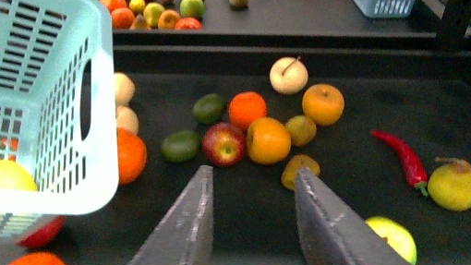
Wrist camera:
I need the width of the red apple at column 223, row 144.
0.078 m

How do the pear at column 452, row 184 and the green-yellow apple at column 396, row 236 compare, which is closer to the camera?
The green-yellow apple

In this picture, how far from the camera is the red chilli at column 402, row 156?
0.674 m

